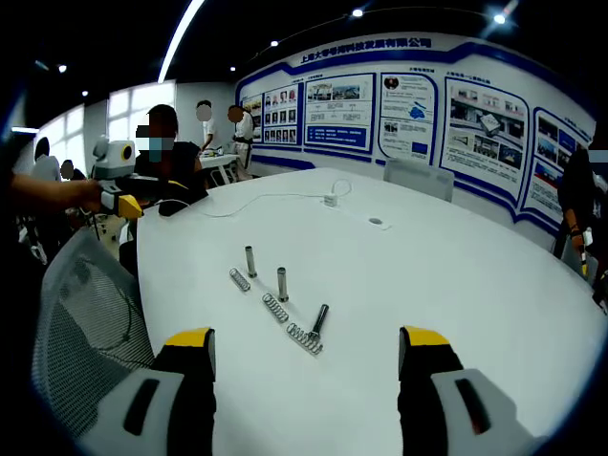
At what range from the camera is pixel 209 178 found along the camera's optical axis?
7.443 ft

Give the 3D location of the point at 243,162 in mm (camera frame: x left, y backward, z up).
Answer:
(845, -2619, 923)

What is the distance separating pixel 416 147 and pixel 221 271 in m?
2.20

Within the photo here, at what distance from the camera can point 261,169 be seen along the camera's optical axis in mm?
4101

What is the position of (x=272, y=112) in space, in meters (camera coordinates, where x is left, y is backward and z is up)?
(0.573, -3.231, 2.122)

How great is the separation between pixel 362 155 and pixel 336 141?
0.45 meters

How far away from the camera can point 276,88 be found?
2965 mm

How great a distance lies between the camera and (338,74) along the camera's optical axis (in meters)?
2.09

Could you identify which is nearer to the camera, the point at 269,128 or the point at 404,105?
the point at 404,105

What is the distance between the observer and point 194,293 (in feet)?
0.95

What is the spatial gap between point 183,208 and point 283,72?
337.7 centimetres

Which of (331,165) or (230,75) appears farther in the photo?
(230,75)

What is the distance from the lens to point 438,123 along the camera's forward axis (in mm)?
1511

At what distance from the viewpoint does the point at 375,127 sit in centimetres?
206.4

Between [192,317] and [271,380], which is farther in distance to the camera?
[192,317]

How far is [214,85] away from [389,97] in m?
4.02

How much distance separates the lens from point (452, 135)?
1.44 m
